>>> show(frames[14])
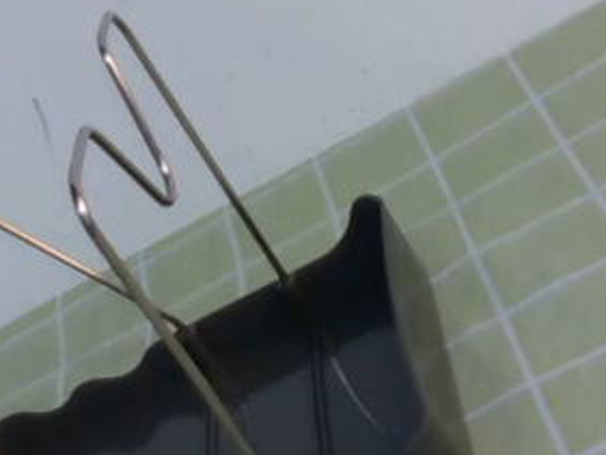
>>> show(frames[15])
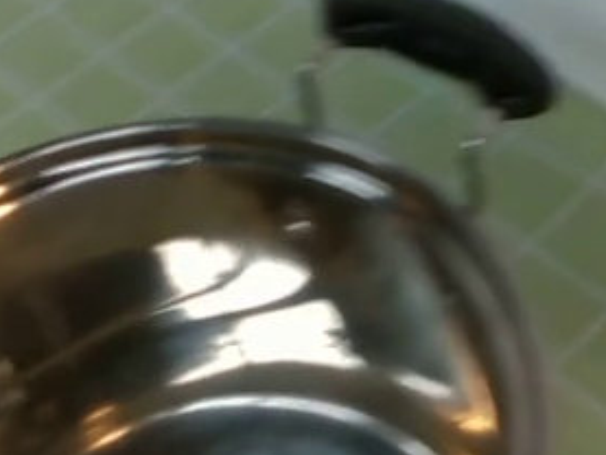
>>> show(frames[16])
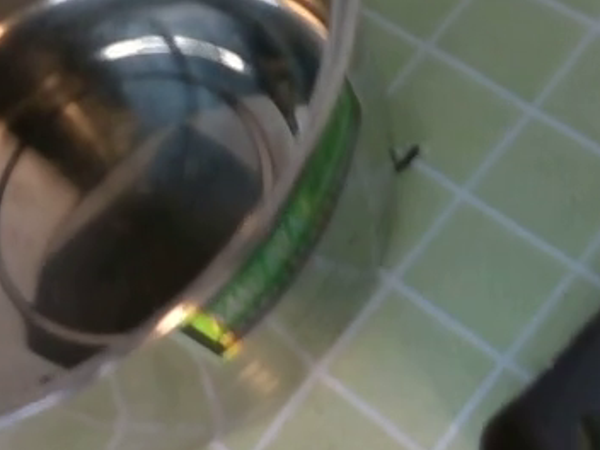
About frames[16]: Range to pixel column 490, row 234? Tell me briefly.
Pixel column 490, row 234 sits about 36.2 cm away.
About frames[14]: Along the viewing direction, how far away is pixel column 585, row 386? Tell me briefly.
43.8 cm from the camera.
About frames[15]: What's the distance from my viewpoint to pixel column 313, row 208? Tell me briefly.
The depth is 42.5 cm.
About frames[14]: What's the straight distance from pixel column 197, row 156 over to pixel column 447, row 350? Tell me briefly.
Roughly 19.4 cm.
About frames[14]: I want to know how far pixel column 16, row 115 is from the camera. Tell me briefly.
Estimated at 60.0 cm.
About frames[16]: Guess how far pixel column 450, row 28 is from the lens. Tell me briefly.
Close to 39.5 cm.
